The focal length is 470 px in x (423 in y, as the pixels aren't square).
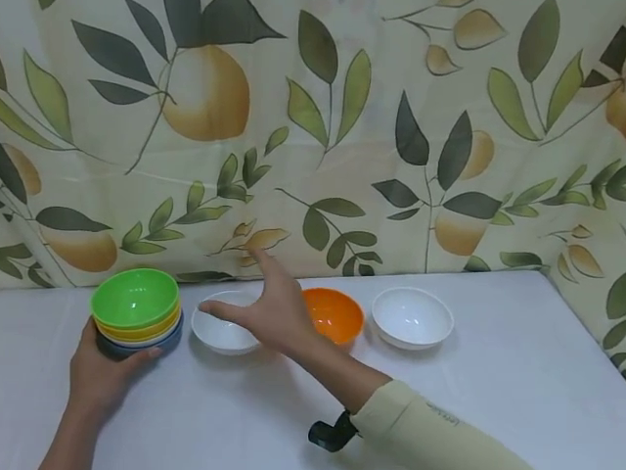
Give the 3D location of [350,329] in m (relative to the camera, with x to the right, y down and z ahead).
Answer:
(0.053, 0.148, 0.661)

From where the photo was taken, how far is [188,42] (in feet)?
1.58

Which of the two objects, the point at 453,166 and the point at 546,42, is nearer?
the point at 546,42

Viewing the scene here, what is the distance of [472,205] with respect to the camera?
0.72m

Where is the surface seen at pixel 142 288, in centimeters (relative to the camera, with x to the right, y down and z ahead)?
(-22.7, 7.9, 60.0)

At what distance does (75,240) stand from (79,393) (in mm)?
239

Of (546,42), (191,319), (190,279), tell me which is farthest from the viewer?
(190,279)

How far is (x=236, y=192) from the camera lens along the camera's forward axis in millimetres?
616

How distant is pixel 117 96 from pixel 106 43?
55 millimetres

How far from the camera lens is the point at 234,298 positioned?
68.5cm

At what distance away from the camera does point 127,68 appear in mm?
476

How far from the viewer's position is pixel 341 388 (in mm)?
454

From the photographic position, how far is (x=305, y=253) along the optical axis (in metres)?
0.72

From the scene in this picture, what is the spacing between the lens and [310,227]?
687 mm

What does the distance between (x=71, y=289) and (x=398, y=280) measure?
0.53 metres

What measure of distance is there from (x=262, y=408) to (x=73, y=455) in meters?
0.23

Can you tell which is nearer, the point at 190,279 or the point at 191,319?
the point at 191,319

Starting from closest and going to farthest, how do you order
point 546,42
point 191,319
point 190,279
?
point 546,42
point 191,319
point 190,279

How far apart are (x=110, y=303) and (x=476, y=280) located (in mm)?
583

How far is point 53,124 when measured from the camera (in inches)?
19.54

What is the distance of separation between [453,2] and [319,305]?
0.42 m

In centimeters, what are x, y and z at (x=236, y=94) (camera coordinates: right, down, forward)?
(-8.7, -17.4, 54.3)
